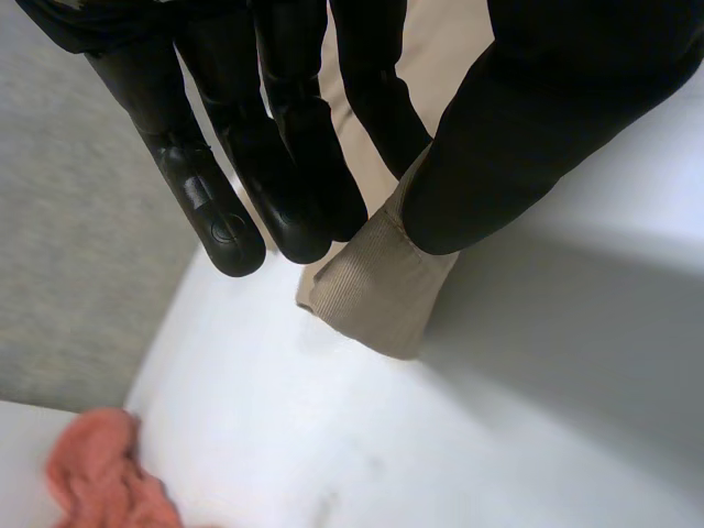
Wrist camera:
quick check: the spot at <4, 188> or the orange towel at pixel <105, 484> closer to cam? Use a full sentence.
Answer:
Of the spot at <4, 188> and the orange towel at pixel <105, 484>, the shallower in depth is the orange towel at pixel <105, 484>.
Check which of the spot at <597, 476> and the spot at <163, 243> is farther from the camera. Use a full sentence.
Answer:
Between the spot at <597, 476> and the spot at <163, 243>, the one lying at greater depth is the spot at <163, 243>.
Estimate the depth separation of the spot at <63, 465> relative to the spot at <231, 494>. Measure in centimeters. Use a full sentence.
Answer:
Behind the spot at <231, 494>, at a greater camera distance, sits the spot at <63, 465>, by 19.5 cm.
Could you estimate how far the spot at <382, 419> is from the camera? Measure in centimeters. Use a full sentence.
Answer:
The range from the camera to the spot at <382, 419> is 26.4 cm.
